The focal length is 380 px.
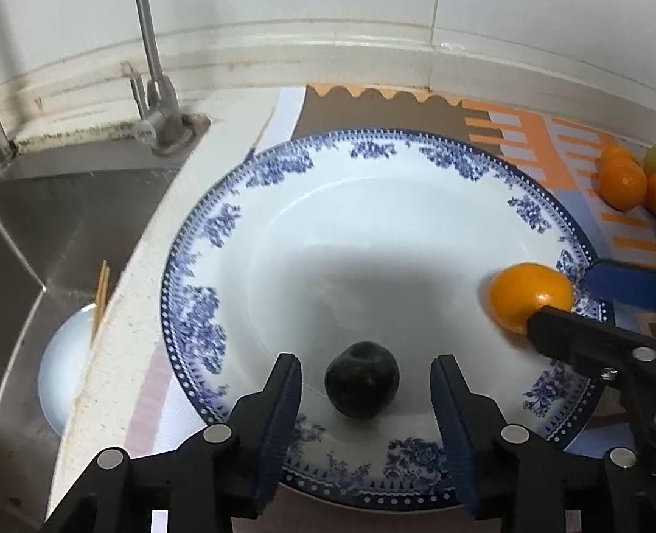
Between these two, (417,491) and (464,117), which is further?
(464,117)

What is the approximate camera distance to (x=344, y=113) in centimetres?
27.4

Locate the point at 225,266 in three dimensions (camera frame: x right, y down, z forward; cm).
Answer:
(-4.9, 0.0, 17.3)

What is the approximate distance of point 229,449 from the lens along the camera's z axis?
7.4cm

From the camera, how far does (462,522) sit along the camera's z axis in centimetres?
10.4

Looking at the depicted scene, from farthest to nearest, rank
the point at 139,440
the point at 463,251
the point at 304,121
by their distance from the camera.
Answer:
the point at 304,121 → the point at 463,251 → the point at 139,440

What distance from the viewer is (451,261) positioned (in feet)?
0.582

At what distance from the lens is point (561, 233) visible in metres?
0.178

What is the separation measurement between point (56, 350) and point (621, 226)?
1.630 feet

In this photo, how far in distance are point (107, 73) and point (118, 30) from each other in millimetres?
48

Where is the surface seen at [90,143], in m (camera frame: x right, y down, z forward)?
(-0.240, -0.121, 0.304)

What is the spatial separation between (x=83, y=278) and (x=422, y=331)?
425 mm

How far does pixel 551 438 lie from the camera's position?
4.29 inches

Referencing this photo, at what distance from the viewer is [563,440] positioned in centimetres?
10.7

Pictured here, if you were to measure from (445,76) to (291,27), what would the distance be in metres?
0.148

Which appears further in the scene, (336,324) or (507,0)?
(507,0)

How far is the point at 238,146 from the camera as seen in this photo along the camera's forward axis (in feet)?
0.836

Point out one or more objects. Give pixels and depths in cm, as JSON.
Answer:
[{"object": "dark plum", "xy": [362, 387], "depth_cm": 11.6}, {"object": "blue-patterned plate", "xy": [261, 197], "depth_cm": 20.2}]
